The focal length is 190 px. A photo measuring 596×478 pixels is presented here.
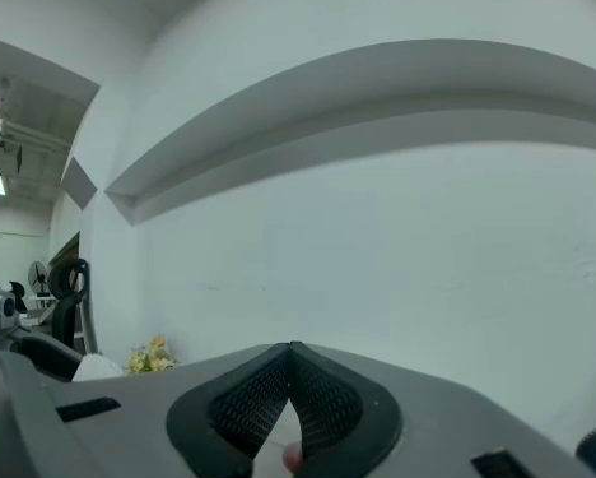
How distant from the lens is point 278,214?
1.542ft

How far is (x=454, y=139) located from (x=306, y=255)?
433 mm

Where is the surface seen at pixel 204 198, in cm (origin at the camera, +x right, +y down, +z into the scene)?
(-29.8, -13.3, 57.2)

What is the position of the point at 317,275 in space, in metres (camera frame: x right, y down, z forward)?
(0.044, 0.081, 0.416)

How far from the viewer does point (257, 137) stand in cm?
52.6

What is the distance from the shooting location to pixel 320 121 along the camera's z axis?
1.514 feet

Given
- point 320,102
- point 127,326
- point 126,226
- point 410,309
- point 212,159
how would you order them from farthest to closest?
point 126,226 > point 127,326 > point 212,159 > point 320,102 > point 410,309

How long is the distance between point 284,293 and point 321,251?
0.132 m

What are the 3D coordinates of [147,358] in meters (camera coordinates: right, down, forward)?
(-0.446, 0.352, 0.415)

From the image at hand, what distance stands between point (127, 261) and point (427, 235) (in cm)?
110.7

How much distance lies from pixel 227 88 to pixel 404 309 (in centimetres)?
61.9

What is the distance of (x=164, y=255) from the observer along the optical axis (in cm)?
62.0

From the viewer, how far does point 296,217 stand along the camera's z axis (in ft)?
1.483

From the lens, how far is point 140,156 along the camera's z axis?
49.5cm

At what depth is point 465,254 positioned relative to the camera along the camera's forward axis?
31.5 cm

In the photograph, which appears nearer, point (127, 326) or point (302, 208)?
point (302, 208)

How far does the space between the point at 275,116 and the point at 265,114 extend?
0.093 feet

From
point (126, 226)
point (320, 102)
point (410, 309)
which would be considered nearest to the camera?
point (410, 309)

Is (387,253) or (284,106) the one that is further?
(284,106)

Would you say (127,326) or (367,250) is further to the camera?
(127,326)

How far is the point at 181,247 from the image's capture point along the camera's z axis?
0.588 metres

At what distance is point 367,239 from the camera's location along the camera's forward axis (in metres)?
0.389

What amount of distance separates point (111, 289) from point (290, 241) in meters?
0.834
